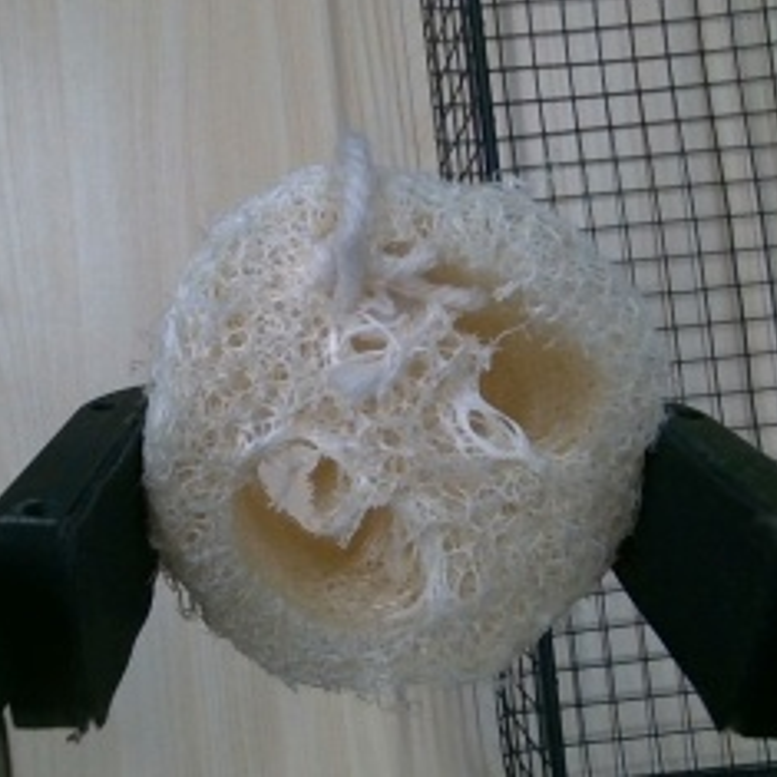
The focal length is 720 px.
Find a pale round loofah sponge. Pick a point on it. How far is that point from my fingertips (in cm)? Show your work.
Where the fingertips would meet: at (369, 421), depth ≈ 11.2 cm
Pale round loofah sponge: at (408, 411), depth ≈ 6.8 cm
Forward = object depth − fingertip depth = 6.8 − 11.2 = -4.4 cm
Right of the fingertips ≈ 0.0 cm
Down from the fingertips ≈ -0.4 cm
Distance = √(forward² + right² + down²) = √((-4.4)² + 0.0² + (-0.4)²) = 4.4 cm
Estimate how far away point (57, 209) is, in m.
0.266
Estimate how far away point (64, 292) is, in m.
0.264
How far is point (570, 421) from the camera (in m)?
0.072
